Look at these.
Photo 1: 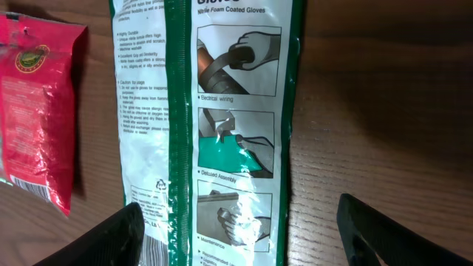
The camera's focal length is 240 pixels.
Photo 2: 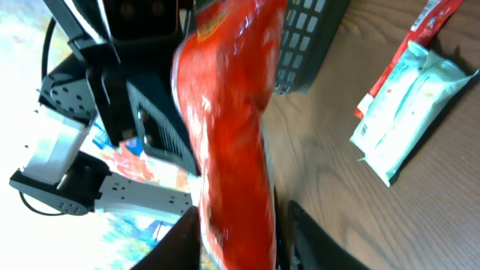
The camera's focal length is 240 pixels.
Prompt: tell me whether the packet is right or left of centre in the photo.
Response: right

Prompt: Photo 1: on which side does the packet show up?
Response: left

